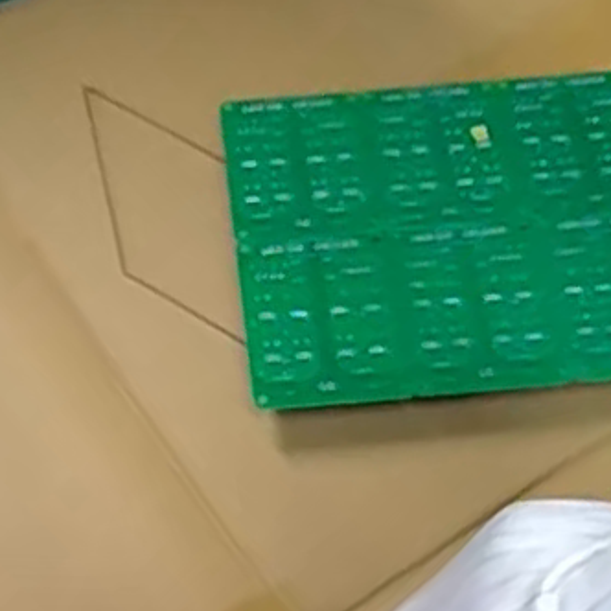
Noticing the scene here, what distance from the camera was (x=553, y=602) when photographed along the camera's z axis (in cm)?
21.7

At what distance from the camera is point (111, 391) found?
498 mm

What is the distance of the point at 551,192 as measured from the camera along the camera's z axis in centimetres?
53.3

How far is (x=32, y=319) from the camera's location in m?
0.51

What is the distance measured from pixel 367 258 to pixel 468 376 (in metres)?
0.07

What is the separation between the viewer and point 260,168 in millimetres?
534

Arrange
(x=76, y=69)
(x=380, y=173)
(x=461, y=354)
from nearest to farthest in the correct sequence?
1. (x=461, y=354)
2. (x=380, y=173)
3. (x=76, y=69)

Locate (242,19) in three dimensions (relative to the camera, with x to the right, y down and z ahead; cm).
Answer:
(-3.6, -15.7, 61.9)

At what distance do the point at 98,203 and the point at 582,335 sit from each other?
9.58 inches

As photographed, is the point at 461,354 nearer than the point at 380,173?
Yes

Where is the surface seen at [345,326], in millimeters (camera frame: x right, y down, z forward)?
(17, 10, 487)

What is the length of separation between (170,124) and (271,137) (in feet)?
0.22

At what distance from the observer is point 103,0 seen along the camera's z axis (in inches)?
24.46

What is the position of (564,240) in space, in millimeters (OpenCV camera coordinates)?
(120, -29, 518)

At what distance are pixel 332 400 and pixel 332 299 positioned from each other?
51 millimetres

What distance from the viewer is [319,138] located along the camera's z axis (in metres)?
0.54

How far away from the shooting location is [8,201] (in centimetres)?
54.2

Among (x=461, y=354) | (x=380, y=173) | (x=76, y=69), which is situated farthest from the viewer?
(x=76, y=69)

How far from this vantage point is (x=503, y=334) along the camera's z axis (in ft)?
1.60

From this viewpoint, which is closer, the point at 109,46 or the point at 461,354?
the point at 461,354

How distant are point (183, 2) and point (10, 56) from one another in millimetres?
100

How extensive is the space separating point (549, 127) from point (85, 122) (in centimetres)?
23.6

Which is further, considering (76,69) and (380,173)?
(76,69)
